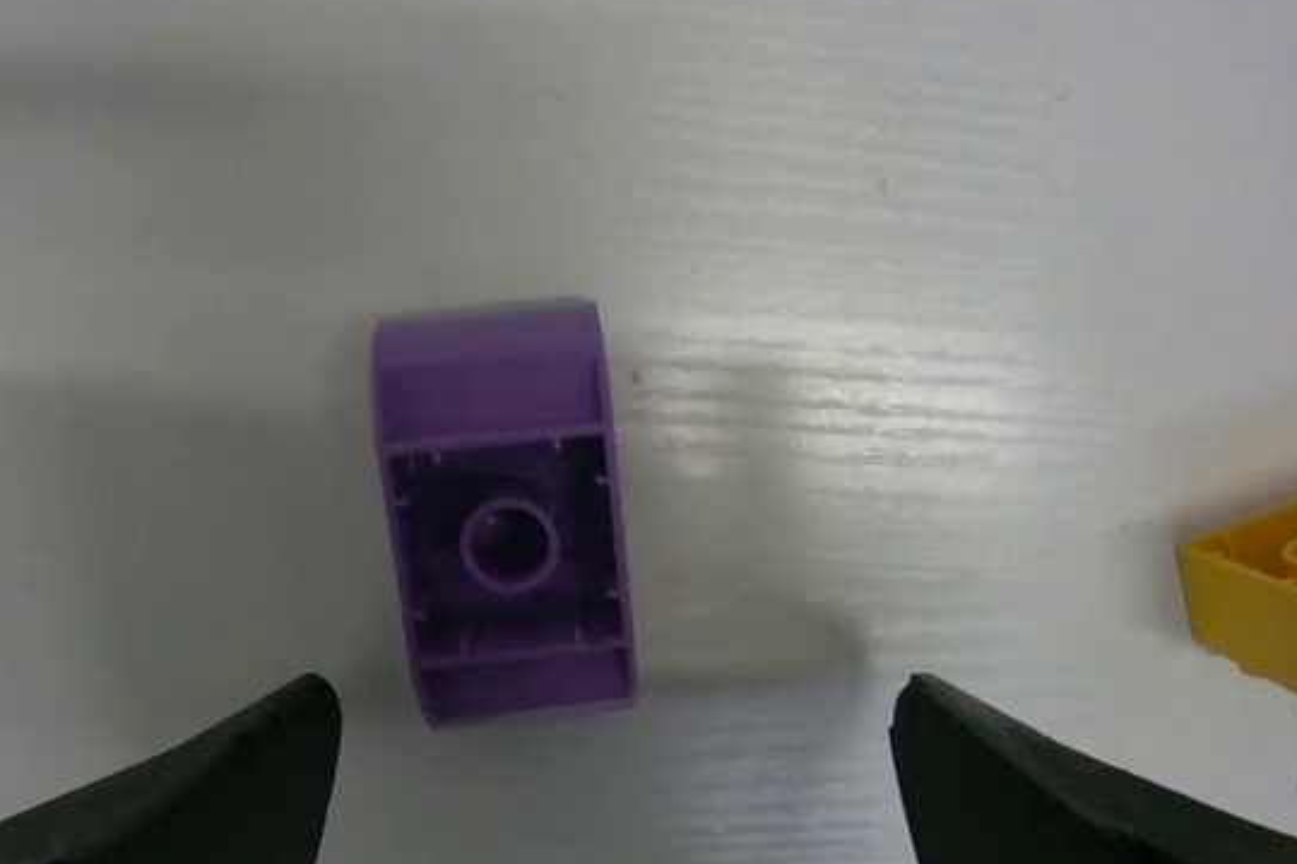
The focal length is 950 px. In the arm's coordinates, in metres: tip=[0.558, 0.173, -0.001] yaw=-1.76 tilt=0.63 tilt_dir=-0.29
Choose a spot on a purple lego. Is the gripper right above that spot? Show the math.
Purple lego: at (499, 516)
Spot straight below the gripper: (612, 699)
Error right in the picture: about -0.016 m
Error up in the picture: about 0.032 m
Picture right, in the arm's axes = (cos(yaw), sin(yaw)) = (cos(-1.76), sin(-1.76)) = (-0.188, -0.982)
Picture up, in the arm's axes = (-sin(yaw), cos(yaw)) = (0.982, -0.188)
Move = error right * picture right + error up * picture up = -0.016 * (-0.188, -0.982) + 0.032 * (0.982, -0.188) = (0.034, 0.010) m
Goal = tip + move = (0.558, 0.173) + (0.034, 0.010) = (0.592, 0.183) m
Distance to move = sqrt(0.034^2 + 0.010^2) = 0.035 m
Lined up (within 0.02 m)? 0.035 >= 0.02, so no
